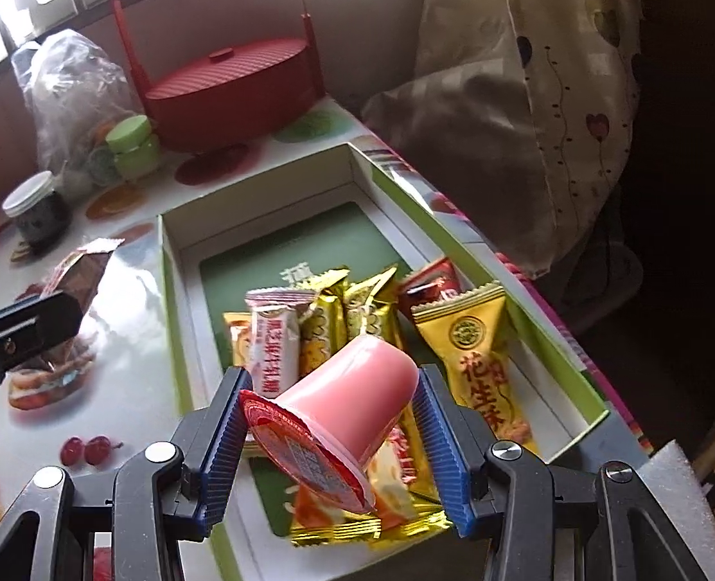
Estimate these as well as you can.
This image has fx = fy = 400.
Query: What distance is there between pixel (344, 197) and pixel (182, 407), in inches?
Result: 7.5 in
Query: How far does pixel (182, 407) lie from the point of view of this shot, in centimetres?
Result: 14.9 cm
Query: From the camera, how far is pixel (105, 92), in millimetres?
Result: 352 mm
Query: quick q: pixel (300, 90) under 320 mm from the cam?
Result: Nope
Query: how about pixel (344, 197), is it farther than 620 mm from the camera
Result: Nope
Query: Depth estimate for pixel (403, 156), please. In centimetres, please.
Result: 59.1 cm
